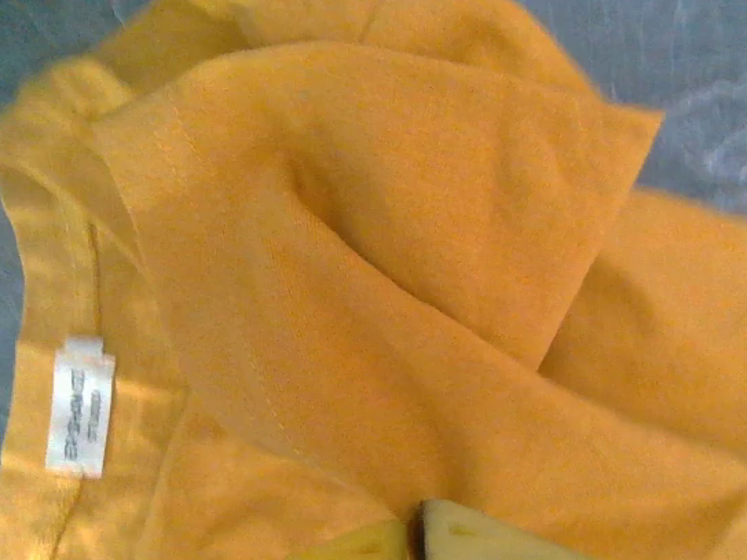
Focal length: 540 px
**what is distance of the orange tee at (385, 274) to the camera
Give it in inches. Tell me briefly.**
The camera is separated from the orange tee at (385, 274) by 6.3 inches.

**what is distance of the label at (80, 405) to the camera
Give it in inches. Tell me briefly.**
The camera is separated from the label at (80, 405) by 6.6 inches.

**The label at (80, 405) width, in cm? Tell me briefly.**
The label at (80, 405) measures 1.7 centimeters across.

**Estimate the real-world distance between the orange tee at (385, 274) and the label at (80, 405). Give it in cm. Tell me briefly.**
Going straight from the orange tee at (385, 274) to the label at (80, 405) covers 10.4 centimeters.

